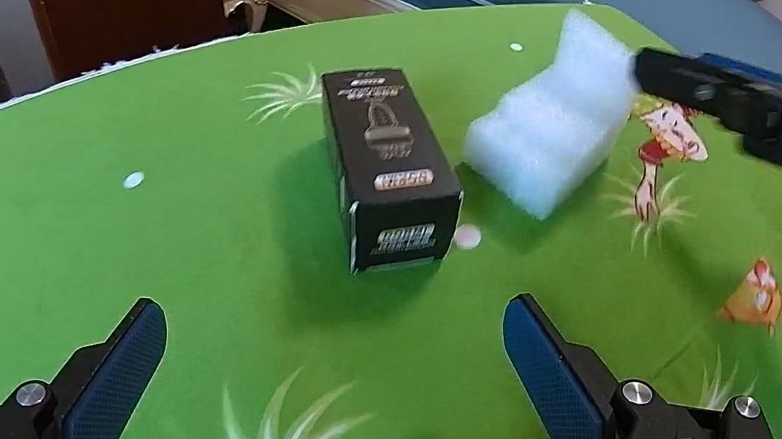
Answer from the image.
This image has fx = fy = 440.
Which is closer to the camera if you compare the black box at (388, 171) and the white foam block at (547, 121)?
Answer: The black box.
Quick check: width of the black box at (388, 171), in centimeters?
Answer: 4.1 cm.
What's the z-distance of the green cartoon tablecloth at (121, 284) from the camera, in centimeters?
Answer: 16.5 cm.
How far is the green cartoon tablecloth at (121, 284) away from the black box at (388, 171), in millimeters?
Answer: 118 mm.
